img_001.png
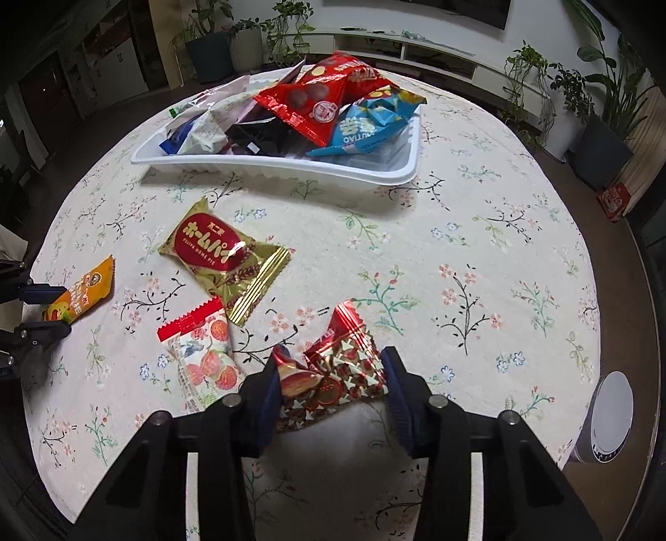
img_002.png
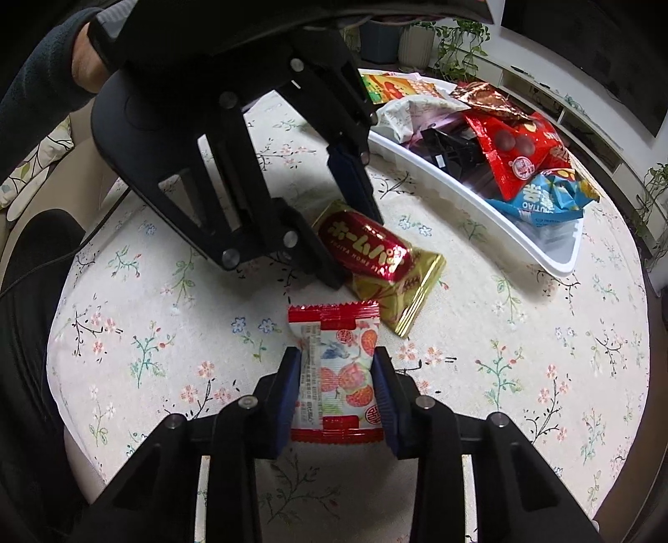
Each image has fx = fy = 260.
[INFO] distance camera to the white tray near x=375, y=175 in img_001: 0.131 metres
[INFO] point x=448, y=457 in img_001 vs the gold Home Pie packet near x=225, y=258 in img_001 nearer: point x=448, y=457 in img_001
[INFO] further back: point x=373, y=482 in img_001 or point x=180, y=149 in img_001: point x=180, y=149 in img_001
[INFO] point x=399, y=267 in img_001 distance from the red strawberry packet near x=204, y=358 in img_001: 0.113 metres
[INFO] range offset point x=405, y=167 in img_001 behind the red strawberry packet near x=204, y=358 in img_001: 0.029 metres
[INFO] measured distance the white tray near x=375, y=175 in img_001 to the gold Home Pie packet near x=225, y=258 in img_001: 0.093 metres
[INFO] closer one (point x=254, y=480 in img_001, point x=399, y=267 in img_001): point x=254, y=480 in img_001
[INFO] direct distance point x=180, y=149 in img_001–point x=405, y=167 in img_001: 0.182 metres
